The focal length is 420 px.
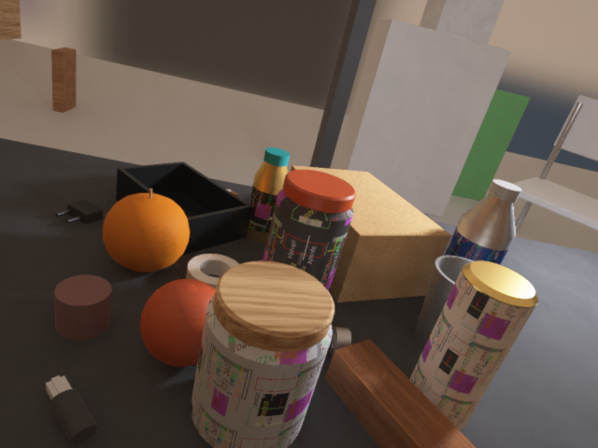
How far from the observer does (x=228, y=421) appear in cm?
26.0

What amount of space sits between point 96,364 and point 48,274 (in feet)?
0.413

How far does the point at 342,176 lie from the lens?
57.5 cm

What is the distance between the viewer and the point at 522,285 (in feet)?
0.973

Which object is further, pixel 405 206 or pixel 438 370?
pixel 405 206

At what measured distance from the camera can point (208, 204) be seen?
1.884 feet

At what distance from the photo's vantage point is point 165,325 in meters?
0.299

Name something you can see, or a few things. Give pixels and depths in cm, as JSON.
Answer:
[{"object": "tray", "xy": [192, 200], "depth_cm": 59.5}, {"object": "cylinder", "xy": [82, 307], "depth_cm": 32.0}, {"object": "jar", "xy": [260, 356], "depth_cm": 23.7}]

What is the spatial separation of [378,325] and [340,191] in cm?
15.9

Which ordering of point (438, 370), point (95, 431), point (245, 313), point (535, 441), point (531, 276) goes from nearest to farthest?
point (245, 313), point (95, 431), point (438, 370), point (535, 441), point (531, 276)

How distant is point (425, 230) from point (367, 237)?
0.282 ft

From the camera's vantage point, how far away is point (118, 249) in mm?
392

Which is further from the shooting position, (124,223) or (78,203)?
(78,203)

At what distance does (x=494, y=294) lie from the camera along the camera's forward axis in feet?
0.918

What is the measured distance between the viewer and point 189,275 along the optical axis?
41.7cm

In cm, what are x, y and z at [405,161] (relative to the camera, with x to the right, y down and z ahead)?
(60.1, -35.7, 238.9)

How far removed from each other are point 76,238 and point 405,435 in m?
0.378

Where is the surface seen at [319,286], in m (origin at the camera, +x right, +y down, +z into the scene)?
(0.013, 0.042, 0.282)
